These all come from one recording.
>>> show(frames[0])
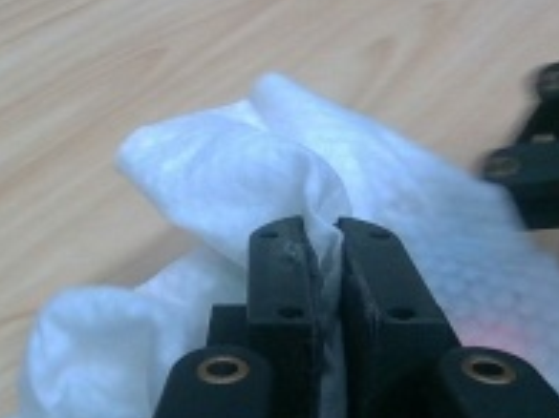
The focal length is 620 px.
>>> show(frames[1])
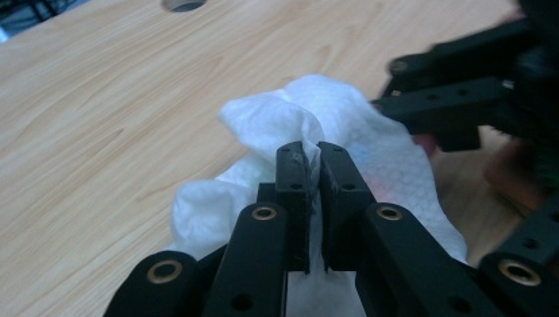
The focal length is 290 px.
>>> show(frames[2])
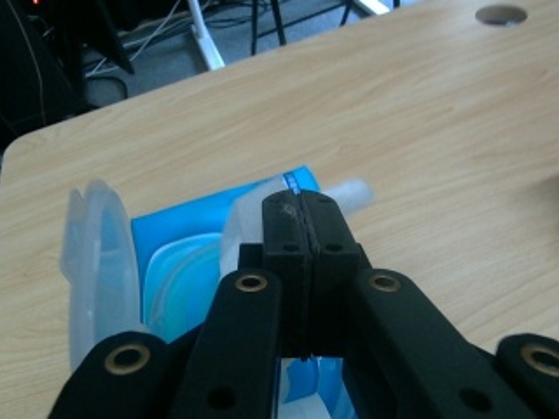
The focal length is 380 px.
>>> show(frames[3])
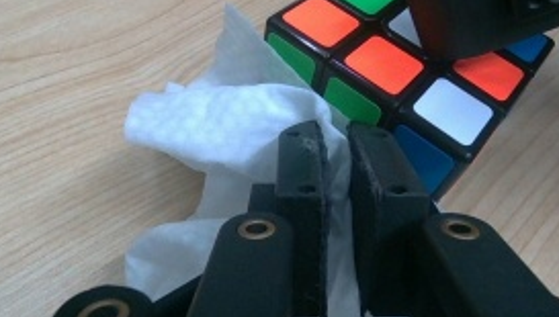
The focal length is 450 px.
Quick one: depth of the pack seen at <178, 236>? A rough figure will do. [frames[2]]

20 cm

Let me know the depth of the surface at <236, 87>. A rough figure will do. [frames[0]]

24 cm

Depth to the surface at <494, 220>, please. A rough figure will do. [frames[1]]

16 cm

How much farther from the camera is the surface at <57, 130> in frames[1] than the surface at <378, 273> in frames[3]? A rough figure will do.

14 cm

